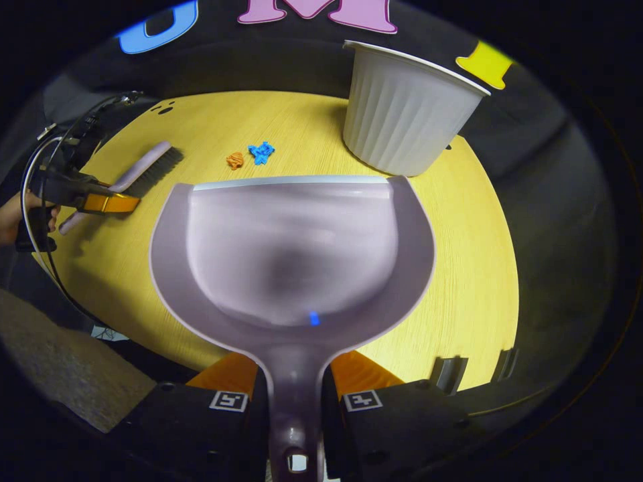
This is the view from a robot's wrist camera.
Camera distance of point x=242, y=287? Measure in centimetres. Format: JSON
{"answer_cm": 16.0}

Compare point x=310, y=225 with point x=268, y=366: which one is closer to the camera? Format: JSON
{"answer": "point x=268, y=366"}

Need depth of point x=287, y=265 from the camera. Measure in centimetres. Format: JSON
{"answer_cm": 17.0}

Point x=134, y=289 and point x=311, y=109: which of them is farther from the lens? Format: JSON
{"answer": "point x=311, y=109"}

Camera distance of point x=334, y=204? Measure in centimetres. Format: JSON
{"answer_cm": 18.1}

